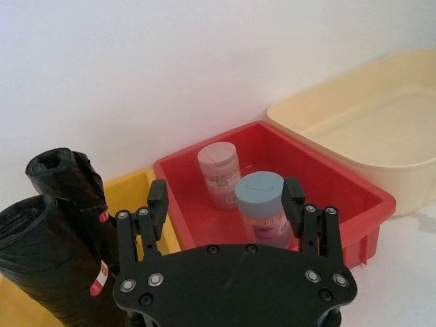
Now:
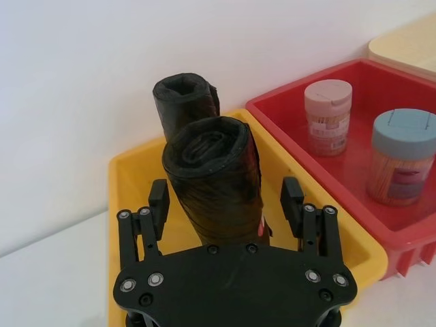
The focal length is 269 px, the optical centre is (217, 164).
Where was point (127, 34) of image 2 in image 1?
[31, 109]
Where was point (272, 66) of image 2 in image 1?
[180, 129]
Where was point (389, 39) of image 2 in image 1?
[292, 102]
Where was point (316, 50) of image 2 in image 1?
[222, 114]
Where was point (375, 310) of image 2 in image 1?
out of view
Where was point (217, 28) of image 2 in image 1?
[120, 101]
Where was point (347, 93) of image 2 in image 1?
[229, 155]
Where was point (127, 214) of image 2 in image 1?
on the gripper
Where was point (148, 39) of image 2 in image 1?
[53, 112]
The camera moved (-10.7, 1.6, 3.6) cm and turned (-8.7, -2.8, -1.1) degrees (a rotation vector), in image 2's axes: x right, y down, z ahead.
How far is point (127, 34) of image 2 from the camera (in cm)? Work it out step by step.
Same point in image 1: (31, 109)
Lens distortion: small
With the camera's turn undone = (31, 109) rotated by (8.7, 2.8, 1.1) degrees = (44, 64)
Parallax in x = 44 - 127 = -83 px
Pixels from centre = 44 - 217 = -173 px
Depth = (focal length · move right - pixels from centre · move ahead) / parallax = (269 · (-10.7) - (-173) · 3.6) / (-83) = (-2878.3 - (-622.8)) / (-83) = -2255.5 / (-83) = 27.2 cm
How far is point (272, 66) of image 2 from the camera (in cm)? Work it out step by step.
Same point in image 1: (180, 129)
Lens distortion: small
With the camera's turn undone = (180, 129) rotated by (8.7, 2.8, 1.1) degrees = (193, 86)
Parallax in x = 193 - 272 = -79 px
Pixels from centre = 193 - 217 = -24 px
Depth = (focal length · move right - pixels from centre · move ahead) / parallax = (269 · (-10.7) - (-24) · 3.6) / (-79) = (-2878.3 - (-86.4)) / (-79) = -2791.9 / (-79) = 35.3 cm
